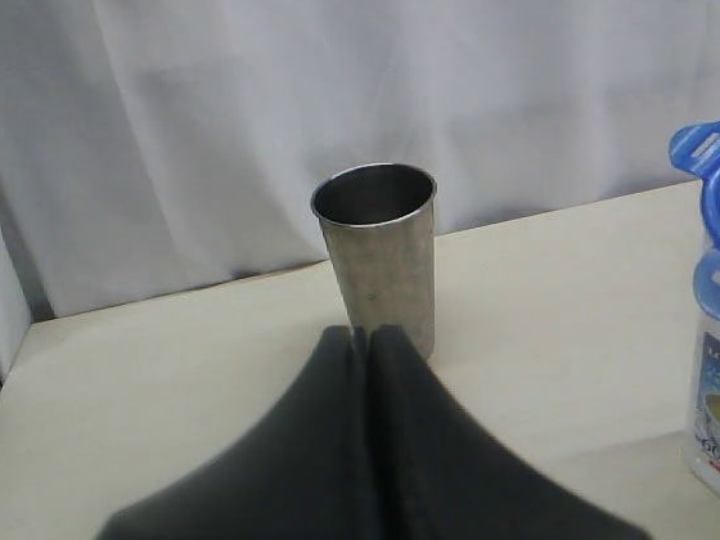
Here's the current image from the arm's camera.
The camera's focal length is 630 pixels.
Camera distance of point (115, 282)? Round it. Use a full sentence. The z-distance from the camera to point (115, 282) is 25 inches.
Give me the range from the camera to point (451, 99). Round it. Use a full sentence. Point (451, 99) is at a depth of 23 inches.
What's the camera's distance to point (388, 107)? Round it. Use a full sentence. By my estimate, point (388, 107) is 23 inches from the camera.
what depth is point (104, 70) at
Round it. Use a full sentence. Seen from the camera, point (104, 70) lies at a depth of 20 inches.
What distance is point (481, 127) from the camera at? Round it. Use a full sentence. By my estimate, point (481, 127) is 24 inches from the camera.
